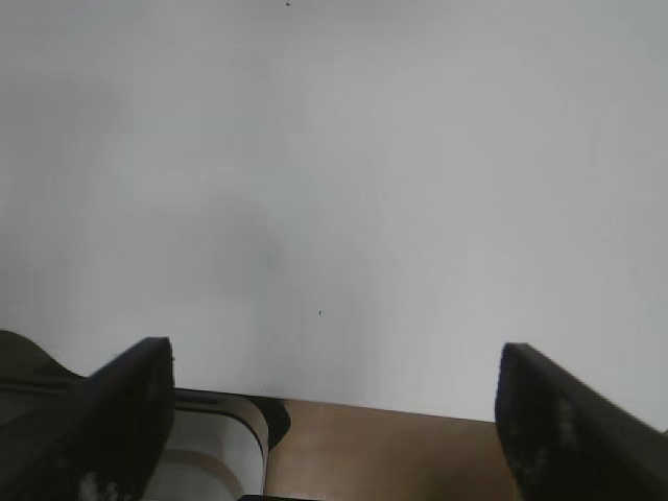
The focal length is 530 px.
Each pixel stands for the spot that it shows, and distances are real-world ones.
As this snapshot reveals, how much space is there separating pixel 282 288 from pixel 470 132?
0.499 feet

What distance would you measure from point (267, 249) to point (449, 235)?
11.1 centimetres

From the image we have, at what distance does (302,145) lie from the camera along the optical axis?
33.3 cm

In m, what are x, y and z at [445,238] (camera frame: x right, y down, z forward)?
(0.066, 0.000, 0.328)

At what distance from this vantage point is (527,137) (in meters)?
0.337

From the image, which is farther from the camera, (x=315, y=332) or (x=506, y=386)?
(x=315, y=332)

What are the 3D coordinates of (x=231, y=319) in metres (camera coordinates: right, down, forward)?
(-0.063, 0.048, 0.317)

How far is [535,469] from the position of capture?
0.103m

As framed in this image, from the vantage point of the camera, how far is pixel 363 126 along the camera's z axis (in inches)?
13.19

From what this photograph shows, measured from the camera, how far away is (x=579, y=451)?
88mm

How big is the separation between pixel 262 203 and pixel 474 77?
0.155 m

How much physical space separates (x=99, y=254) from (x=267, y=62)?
0.156m

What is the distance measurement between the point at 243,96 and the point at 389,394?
0.202 metres

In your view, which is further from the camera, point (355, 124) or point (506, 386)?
point (355, 124)

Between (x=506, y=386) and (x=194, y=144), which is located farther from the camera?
(x=194, y=144)

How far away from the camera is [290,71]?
0.338 metres

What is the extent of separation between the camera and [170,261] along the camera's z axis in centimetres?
32.1

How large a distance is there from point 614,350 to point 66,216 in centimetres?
33.5

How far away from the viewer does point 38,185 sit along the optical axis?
12.75 inches

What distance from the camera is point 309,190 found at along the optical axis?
0.329 m

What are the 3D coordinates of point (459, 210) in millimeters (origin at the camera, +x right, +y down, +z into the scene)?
(76, -18, 330)
